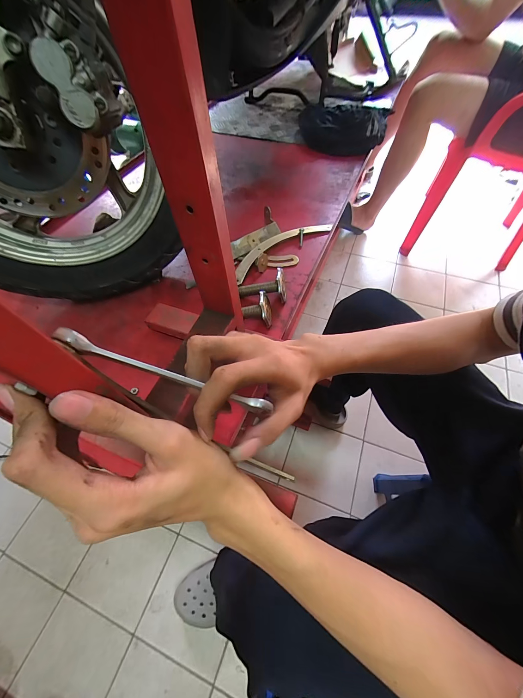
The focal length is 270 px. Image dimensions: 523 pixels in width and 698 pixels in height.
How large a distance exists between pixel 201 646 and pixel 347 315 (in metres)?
0.781

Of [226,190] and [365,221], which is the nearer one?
[226,190]

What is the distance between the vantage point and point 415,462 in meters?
0.765

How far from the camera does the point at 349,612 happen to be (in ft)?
0.614

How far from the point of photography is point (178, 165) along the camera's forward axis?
180 millimetres

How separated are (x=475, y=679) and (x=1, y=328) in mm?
346

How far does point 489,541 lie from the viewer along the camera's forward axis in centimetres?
33.8

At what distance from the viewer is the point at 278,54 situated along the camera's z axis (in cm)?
49.6

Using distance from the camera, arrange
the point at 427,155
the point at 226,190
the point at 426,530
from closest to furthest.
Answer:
1. the point at 426,530
2. the point at 226,190
3. the point at 427,155

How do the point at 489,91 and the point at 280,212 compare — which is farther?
the point at 489,91

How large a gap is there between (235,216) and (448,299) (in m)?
0.963

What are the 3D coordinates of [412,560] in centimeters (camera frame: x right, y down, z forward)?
(17.2, 24.0, 30.8)

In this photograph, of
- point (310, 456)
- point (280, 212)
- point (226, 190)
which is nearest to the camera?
point (280, 212)

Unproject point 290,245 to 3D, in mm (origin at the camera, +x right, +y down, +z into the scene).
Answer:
(58, -206, 541)

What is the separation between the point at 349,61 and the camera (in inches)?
41.09

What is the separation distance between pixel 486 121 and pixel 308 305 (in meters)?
0.776

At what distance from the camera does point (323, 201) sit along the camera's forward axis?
62.8 centimetres

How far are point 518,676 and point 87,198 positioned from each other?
61.9 cm

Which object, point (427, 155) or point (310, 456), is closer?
point (310, 456)

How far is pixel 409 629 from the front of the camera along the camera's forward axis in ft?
0.648

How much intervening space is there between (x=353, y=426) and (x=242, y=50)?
2.917ft

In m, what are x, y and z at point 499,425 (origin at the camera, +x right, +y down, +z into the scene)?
(0.333, 0.108, 0.380)

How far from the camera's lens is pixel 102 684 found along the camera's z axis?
57.9cm
